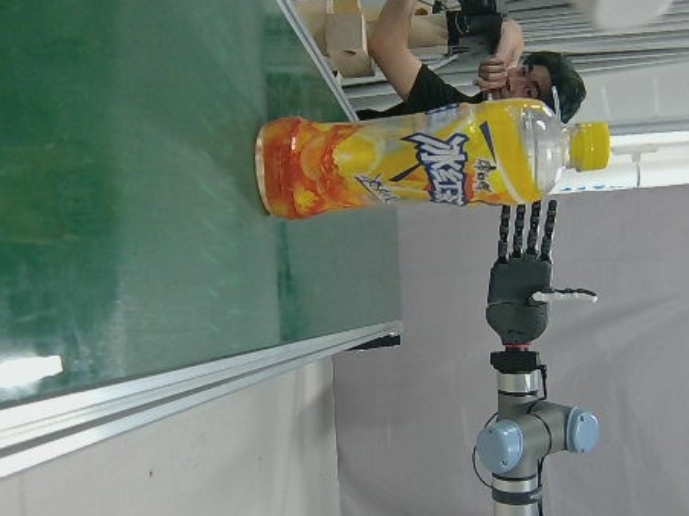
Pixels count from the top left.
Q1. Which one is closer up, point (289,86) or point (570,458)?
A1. point (289,86)

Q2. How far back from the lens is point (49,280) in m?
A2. 0.216

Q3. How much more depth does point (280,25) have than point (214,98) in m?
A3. 0.156

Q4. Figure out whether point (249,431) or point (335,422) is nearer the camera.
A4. point (249,431)

